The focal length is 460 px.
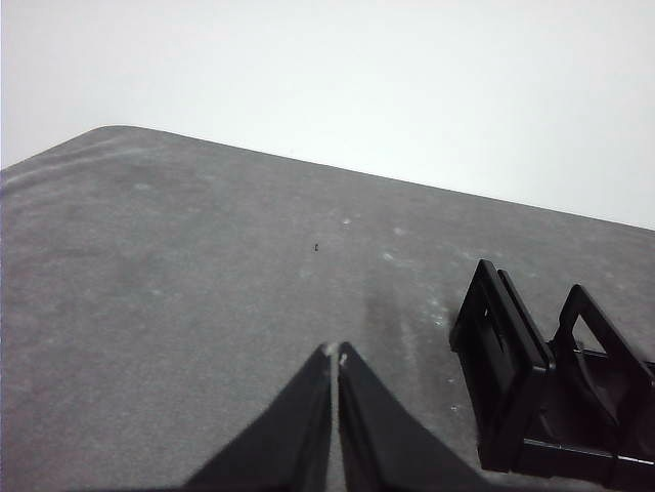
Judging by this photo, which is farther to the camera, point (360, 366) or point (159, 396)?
point (159, 396)

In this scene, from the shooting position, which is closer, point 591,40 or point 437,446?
point 437,446

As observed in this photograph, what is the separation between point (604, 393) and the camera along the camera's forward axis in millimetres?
319

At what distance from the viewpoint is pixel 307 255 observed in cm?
46.4

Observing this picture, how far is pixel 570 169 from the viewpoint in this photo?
2.314ft

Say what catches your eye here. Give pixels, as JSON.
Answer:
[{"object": "rack", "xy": [553, 390]}]

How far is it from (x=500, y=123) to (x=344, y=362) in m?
0.65

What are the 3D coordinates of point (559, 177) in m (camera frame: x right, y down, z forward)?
(0.342, -0.105, 0.713)

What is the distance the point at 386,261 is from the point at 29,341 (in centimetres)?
31.3

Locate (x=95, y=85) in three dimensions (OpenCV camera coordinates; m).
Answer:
(-0.359, -0.241, 0.700)

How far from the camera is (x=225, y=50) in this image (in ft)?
2.19

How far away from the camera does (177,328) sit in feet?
1.10

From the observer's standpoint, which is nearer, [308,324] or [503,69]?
[308,324]

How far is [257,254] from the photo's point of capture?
448mm

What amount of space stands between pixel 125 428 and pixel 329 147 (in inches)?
21.33

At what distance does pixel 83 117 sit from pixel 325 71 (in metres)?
0.38

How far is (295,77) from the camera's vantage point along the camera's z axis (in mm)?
677

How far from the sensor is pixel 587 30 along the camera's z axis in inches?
24.18
